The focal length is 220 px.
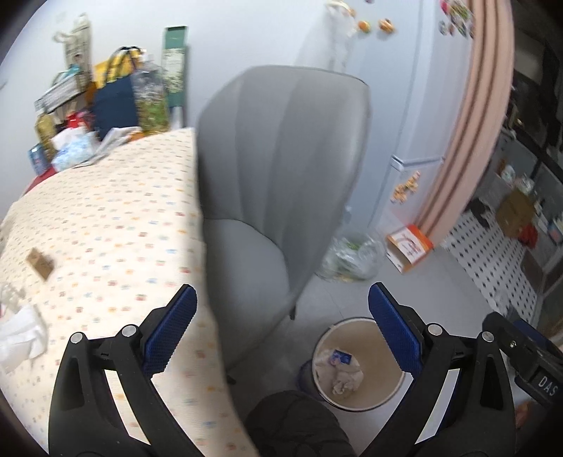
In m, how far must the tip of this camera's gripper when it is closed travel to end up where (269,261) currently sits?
0.448

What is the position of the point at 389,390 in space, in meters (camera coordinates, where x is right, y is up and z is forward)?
(0.260, -0.399, 0.357)

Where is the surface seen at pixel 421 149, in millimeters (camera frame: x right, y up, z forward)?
(594, 318, 737)

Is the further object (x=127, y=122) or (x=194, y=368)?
(x=127, y=122)

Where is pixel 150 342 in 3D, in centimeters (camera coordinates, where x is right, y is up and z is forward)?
(-4.8, -4.3, 6.0)

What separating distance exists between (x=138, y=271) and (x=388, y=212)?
1006 millimetres

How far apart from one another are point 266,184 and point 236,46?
2.264 ft

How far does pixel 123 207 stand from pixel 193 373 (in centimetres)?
25.4

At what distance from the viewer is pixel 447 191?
0.925m

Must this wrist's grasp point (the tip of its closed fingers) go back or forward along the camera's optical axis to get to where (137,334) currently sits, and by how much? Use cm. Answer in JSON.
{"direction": "back", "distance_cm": 7.0}

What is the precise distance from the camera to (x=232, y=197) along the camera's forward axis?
635 millimetres

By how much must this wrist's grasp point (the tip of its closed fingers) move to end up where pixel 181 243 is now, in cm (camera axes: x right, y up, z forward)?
(-11.2, 1.5, 9.5)

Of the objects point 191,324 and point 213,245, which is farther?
point 213,245

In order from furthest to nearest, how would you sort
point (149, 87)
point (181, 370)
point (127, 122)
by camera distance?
1. point (127, 122)
2. point (149, 87)
3. point (181, 370)

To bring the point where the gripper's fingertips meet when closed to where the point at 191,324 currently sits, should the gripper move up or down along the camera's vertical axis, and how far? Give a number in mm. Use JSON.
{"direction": "down", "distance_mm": 53}

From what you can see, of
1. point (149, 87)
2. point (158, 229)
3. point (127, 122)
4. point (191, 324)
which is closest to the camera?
point (191, 324)

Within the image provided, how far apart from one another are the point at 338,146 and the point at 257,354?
0.810 metres

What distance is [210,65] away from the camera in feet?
2.311

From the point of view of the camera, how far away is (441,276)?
3.379 feet

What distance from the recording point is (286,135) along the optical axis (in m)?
0.474

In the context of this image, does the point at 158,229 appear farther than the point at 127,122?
No

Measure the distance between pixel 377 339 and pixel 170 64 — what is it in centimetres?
116.1

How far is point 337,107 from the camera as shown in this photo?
35.0 centimetres

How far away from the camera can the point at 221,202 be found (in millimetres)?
647

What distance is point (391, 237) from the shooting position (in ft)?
3.624

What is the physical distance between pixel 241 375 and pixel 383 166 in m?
1.047

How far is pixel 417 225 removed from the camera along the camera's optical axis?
1189 millimetres
